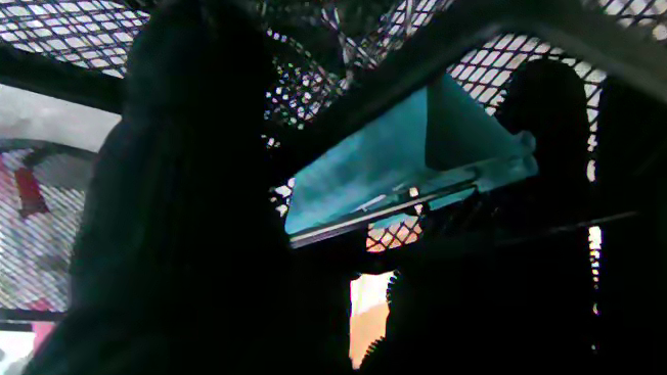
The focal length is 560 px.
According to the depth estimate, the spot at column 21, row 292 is 33.2 cm from the camera.
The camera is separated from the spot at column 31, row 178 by 35.0 cm.
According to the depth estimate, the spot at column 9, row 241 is 34.3 cm from the camera.
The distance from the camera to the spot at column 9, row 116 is 31.2 cm.
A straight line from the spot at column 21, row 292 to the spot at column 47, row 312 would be 1.8 cm long.
